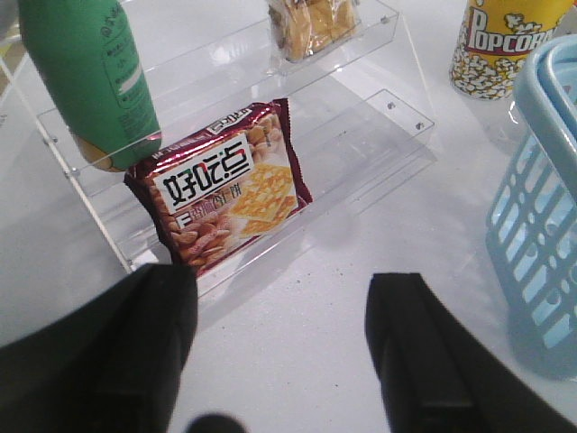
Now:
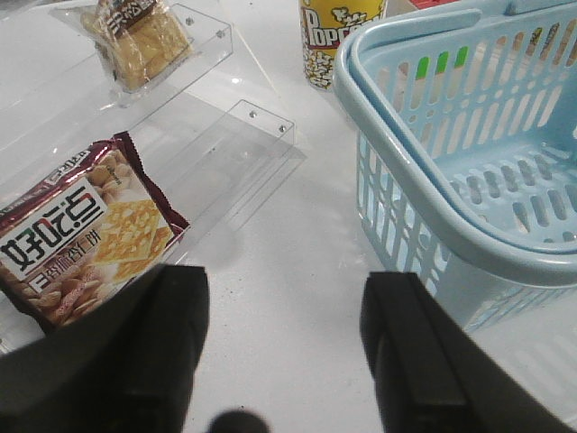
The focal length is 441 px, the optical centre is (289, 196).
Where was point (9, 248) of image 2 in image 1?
[170, 182]
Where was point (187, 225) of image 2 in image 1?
[310, 199]
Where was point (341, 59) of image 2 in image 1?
[531, 64]
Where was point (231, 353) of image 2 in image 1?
[332, 331]
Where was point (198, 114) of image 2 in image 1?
[334, 95]
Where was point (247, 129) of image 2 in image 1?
[380, 119]
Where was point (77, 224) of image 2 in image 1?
[226, 175]
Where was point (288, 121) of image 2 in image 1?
[429, 120]
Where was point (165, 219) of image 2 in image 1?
[295, 189]
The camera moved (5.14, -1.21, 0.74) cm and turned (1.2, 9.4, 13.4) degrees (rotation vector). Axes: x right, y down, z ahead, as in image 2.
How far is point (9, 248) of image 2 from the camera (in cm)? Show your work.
In image 1: (170, 182)
Lens distortion: small
With the camera's turn undone = (170, 182) rotated by (-1.2, -9.4, -13.4) degrees = (90, 229)
Shift in x = 90 - 9 = 81 px
Pixels from centre = 90 - 289 = -199 px
Depth = (focal length * move right - pixels from centre * move ahead) / shift = (441 * 5.14 - (-199) * 0.74) / 81 = (2266.74 - (-147.26)) / 81 = 2414 / 81 = 29.8 cm
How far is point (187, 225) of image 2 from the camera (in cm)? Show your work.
In image 1: (310, 199)
Lens distortion: small
With the camera's turn undone = (310, 199) rotated by (-1.2, -9.4, -13.4) degrees = (239, 212)
Shift in x = 239 - 187 = 52 px
Pixels from centre = 239 - 289 = -50 px
Depth = (focal length * move right - pixels from centre * move ahead) / shift = (441 * 5.14 - (-50) * 0.74) / 52 = (2266.74 - (-37)) / 52 = 2303.74 / 52 = 44.3 cm
